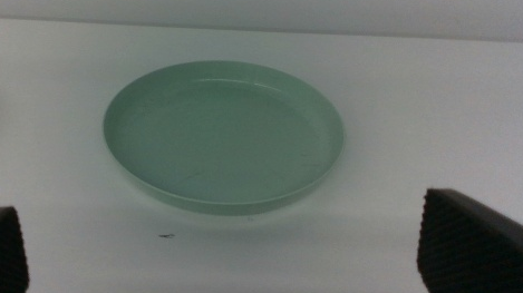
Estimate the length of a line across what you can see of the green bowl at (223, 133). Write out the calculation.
True span ≈ 18.9 cm
Opposite edges: (105, 138), (344, 138)
Apparent span = 344 - 105 = 239 px
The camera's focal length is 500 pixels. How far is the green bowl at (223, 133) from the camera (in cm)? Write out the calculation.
Distance = focal length × true span / apparent span = 500 × 18.9 / 239 = 39.5 cm
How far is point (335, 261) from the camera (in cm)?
31.5
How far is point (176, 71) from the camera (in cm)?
46.8
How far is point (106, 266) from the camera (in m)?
0.303
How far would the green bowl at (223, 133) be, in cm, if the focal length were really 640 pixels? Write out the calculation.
Distance = focal length × true span / apparent span = 640 × 18.9 / 239 = 50.6 cm
